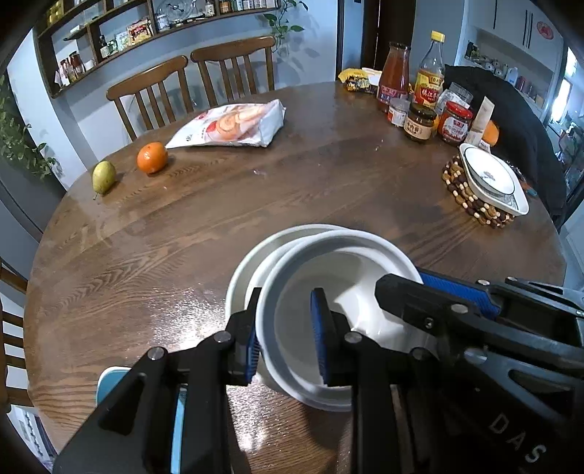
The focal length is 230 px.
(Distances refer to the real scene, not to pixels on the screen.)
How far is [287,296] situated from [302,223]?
0.553ft

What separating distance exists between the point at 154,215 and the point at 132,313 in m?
0.150

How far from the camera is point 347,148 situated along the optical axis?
0.356 meters

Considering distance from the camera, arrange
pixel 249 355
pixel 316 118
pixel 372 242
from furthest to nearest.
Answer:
pixel 316 118 → pixel 372 242 → pixel 249 355

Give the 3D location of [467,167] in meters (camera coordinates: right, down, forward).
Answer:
(0.277, -0.113, 0.263)

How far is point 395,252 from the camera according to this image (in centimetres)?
10.4

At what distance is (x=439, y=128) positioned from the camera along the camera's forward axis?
377 mm

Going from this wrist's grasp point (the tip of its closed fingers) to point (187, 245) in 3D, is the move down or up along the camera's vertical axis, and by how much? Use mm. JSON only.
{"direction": "up", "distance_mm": 25}

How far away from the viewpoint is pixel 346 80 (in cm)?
50.1

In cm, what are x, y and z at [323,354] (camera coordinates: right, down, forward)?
(1.1, 4.2, 7.3)

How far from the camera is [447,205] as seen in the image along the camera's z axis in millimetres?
282

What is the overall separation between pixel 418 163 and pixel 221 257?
1.154 feet

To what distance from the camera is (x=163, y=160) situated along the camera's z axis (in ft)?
1.102

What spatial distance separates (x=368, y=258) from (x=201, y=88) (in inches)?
54.00

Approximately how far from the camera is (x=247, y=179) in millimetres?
318

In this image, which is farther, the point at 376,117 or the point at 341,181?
the point at 376,117

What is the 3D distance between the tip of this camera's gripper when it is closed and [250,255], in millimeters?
65

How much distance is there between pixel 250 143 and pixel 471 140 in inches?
16.64

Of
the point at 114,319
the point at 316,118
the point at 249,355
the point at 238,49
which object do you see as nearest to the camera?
the point at 249,355

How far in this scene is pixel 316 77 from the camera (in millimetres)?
1277

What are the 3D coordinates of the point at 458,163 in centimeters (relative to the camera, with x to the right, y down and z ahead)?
(28.7, -13.0, 29.4)

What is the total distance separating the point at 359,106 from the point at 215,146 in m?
0.353

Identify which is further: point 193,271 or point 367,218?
point 367,218

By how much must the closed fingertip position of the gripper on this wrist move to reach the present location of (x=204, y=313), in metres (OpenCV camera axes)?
(-0.091, 0.043, 0.080)

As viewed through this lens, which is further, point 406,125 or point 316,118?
point 316,118

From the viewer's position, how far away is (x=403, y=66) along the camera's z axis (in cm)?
33.9

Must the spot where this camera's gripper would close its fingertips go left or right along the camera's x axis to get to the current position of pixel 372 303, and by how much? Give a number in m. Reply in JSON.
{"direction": "right", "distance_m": 0.046}
